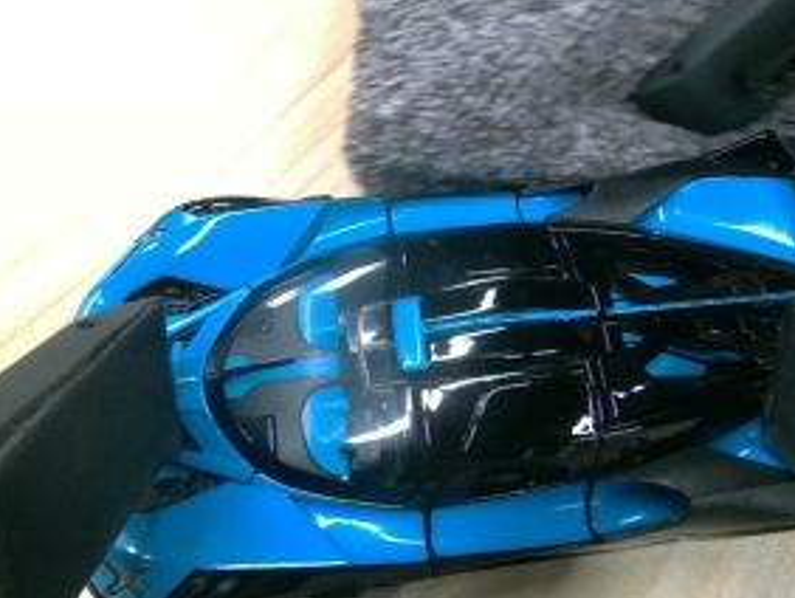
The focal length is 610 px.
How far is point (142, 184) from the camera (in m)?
0.139
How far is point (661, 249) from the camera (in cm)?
10.2
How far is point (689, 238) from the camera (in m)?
0.105
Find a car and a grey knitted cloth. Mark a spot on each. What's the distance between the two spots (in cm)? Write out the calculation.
Car: pixel (477, 362), depth ~ 8.5 cm
Grey knitted cloth: pixel (520, 32), depth ~ 11.2 cm
Gap across the image ~ 5.8 cm
Depth gap = 11.2 - 8.5 = 2.7 cm
Straight-line distance = sqrt(gap across the image**2 + depth gap**2) = sqrt(5.8**2 + 2.7**2) = 6.4 cm
